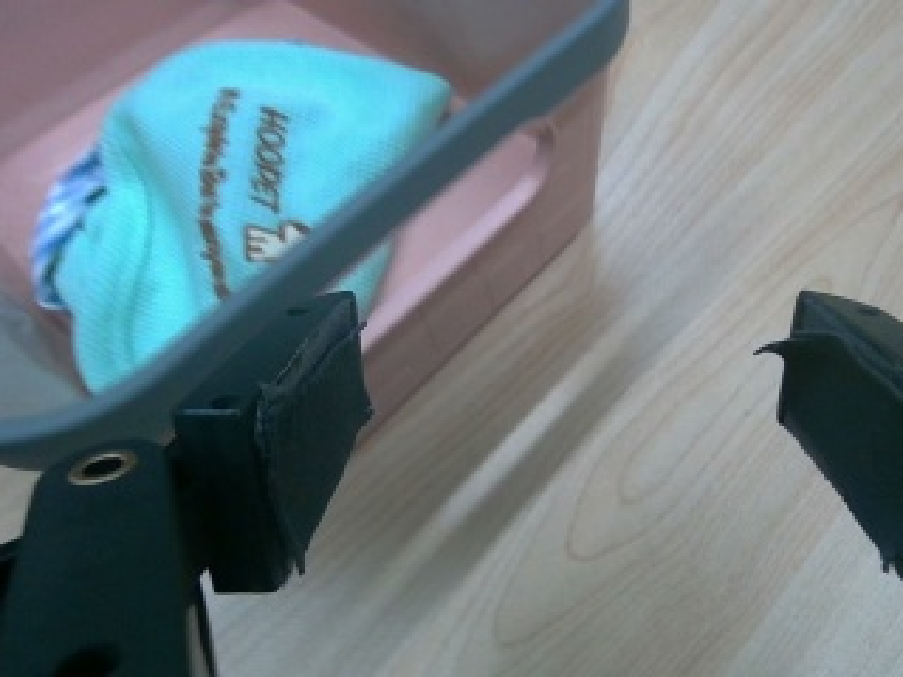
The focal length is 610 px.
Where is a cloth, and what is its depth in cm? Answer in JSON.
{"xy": [258, 128], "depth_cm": 21.5}
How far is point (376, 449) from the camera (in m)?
0.20
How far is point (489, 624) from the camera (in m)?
0.17
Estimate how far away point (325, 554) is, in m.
0.18
